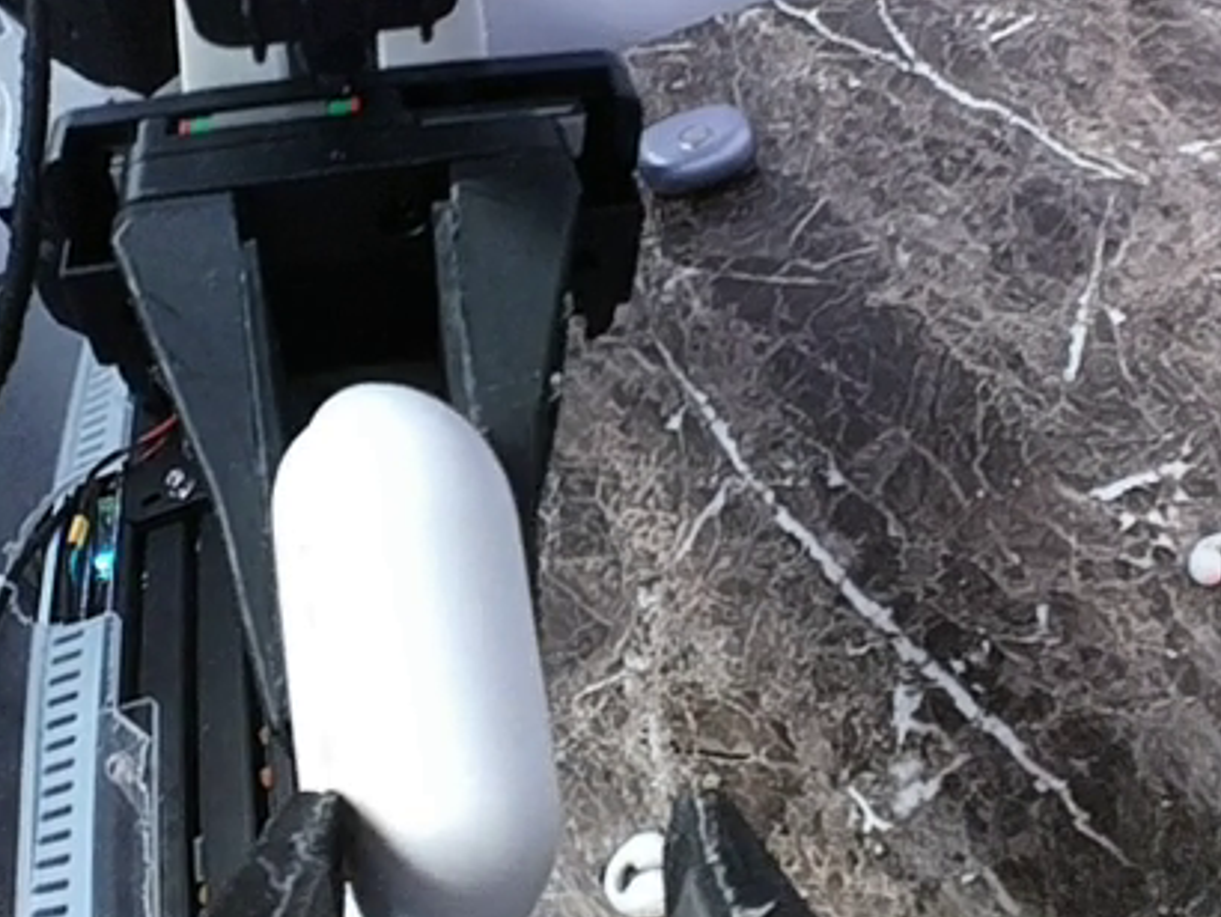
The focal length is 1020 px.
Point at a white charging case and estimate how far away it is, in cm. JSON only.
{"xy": [415, 647], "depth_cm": 10.9}
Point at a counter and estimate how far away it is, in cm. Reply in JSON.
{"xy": [1008, 290], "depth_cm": 39.2}
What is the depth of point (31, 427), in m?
0.54
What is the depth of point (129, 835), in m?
0.33
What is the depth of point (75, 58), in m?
0.27
